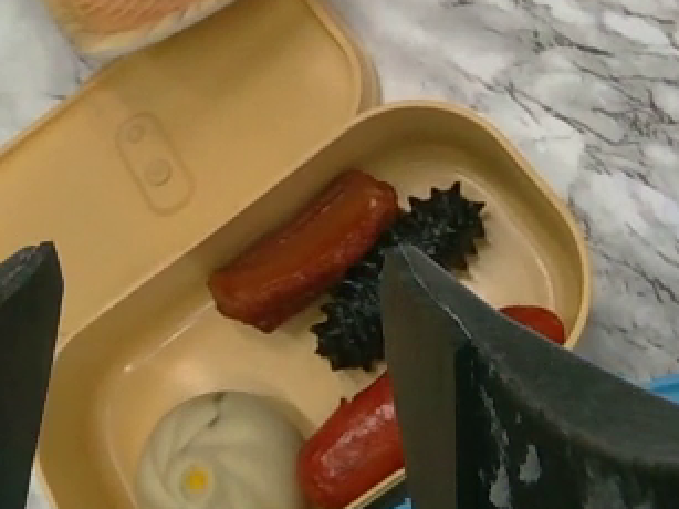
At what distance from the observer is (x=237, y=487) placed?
0.279m

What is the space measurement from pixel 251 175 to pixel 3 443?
0.739ft

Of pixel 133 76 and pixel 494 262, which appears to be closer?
pixel 494 262

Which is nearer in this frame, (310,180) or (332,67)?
(310,180)

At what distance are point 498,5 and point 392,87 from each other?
51mm

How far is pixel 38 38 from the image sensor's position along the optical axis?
0.386 meters

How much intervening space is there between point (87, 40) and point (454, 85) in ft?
0.449

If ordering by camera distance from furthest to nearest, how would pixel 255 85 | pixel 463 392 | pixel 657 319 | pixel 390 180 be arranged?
pixel 255 85
pixel 390 180
pixel 657 319
pixel 463 392

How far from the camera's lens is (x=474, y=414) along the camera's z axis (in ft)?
0.289

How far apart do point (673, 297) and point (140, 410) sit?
0.190 m

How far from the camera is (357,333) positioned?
0.959ft

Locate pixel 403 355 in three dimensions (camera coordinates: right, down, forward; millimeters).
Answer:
(9, 14, 127)

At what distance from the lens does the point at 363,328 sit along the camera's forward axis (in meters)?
0.292

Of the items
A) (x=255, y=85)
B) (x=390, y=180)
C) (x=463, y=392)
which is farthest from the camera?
(x=255, y=85)

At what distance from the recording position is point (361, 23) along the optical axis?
1.130ft

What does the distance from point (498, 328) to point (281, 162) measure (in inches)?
9.16

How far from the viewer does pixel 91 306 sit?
341 millimetres

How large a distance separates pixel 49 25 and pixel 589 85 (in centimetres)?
24.0

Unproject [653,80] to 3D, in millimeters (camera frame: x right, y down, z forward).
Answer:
(109, -61, 310)

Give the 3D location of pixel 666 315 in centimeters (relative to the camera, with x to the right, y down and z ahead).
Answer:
(10.4, 1.9, 29.4)

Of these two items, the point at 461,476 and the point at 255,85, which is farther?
the point at 255,85

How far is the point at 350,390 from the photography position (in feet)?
1.005

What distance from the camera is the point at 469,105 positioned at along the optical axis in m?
0.325
